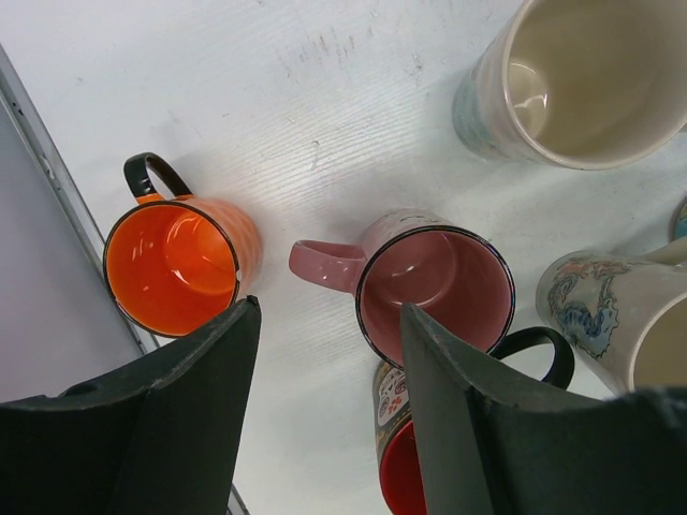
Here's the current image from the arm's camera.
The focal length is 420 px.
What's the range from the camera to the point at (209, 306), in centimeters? 32.7 centimeters.
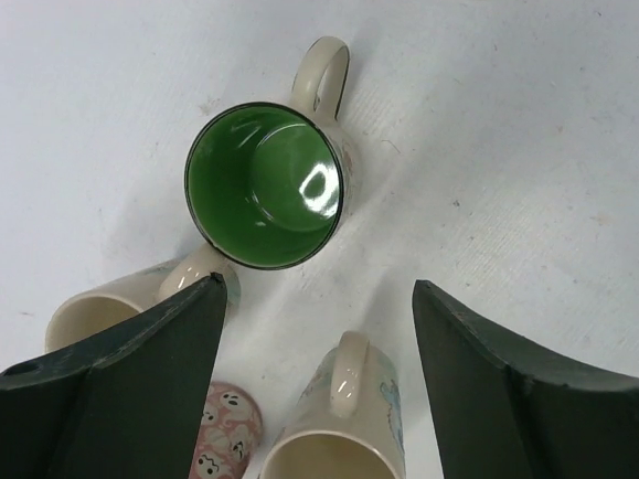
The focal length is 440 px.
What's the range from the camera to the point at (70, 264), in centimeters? 43.1 centimeters.
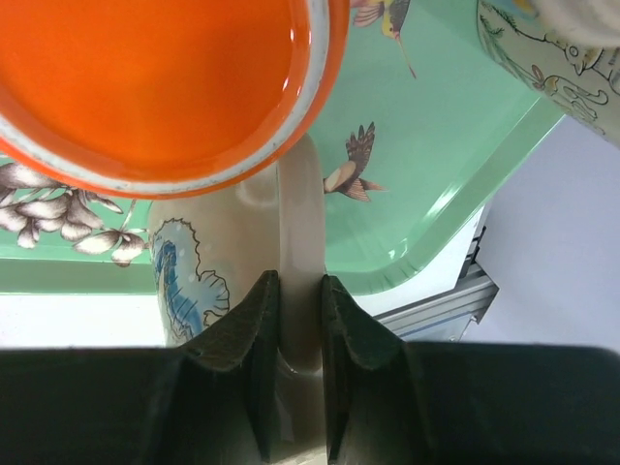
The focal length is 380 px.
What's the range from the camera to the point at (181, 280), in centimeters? 16.2 centimeters.
